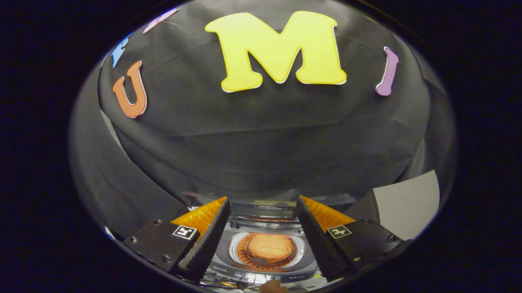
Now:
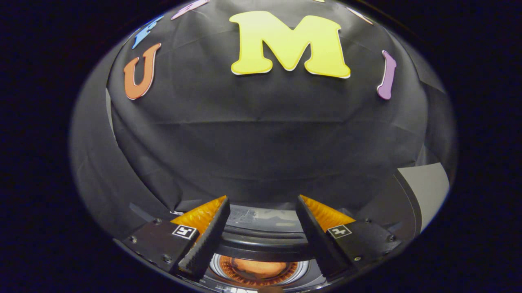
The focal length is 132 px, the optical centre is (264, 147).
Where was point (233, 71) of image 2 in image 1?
[224, 89]
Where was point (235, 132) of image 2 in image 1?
[237, 135]
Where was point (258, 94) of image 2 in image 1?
[251, 105]
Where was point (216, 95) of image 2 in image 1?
[216, 108]
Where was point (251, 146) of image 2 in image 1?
[252, 145]
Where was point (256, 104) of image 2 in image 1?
[251, 113]
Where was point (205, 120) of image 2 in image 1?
[210, 128]
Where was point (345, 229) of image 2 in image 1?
on the gripper
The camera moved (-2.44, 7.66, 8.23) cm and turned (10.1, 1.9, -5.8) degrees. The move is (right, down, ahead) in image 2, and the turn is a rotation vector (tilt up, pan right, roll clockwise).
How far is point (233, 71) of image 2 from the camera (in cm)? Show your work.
In image 1: (224, 89)
Lens distortion: too large to triangulate
Depth by eye ≈ 27.9 cm
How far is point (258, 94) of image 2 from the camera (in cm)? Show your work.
In image 1: (251, 105)
Lens distortion: too large to triangulate
Depth by eye ≈ 32.2 cm
